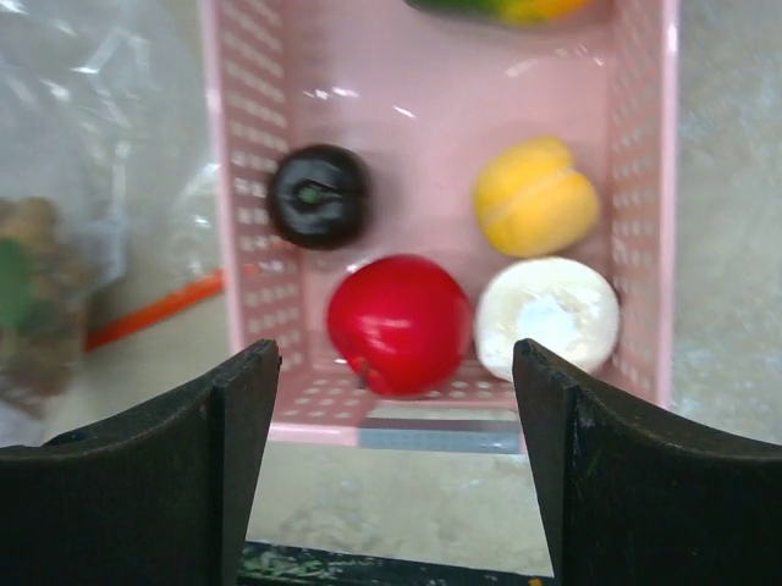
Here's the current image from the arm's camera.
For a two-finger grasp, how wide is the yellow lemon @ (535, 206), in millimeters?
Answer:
Somewhere near 55mm.
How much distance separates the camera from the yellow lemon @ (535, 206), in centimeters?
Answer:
About 23.6cm.
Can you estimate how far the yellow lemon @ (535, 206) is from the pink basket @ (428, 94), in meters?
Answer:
It comes to 0.106m.
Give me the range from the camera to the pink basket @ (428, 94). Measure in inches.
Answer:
Looks like 11.4in.
